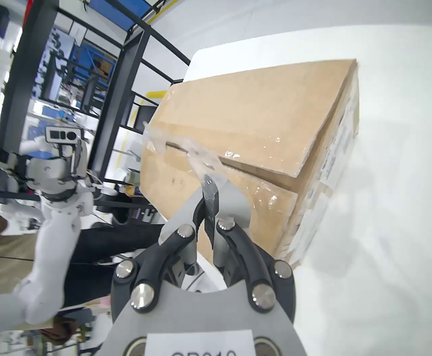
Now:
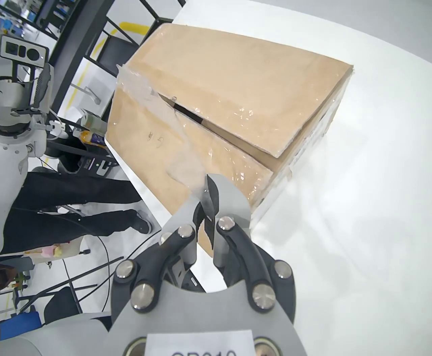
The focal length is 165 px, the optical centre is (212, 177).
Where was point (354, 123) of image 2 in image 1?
[386, 116]
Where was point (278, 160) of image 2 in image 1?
[300, 179]
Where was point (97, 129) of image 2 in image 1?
[138, 183]
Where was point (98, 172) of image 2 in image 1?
[143, 219]
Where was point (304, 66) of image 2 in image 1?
[301, 78]
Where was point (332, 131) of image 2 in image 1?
[364, 131]
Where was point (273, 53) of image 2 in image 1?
[267, 76]
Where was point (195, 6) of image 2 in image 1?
[199, 62]
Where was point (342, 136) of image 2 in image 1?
[377, 133]
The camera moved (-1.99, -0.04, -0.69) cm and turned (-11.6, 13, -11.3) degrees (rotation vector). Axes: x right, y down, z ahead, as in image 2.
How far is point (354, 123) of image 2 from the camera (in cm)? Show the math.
Same point in image 1: (386, 116)
Lens distortion: too large to triangulate
Depth ≈ 26.5 cm
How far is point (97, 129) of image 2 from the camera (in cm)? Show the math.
Same point in image 1: (138, 183)
Lens distortion: small
Without the rotation = (138, 183) rotated by (11.6, -13, 11.3) degrees = (88, 126)
Parallax in x = 88 - 97 = -9 px, too small to triangulate
Depth ≈ 83.7 cm
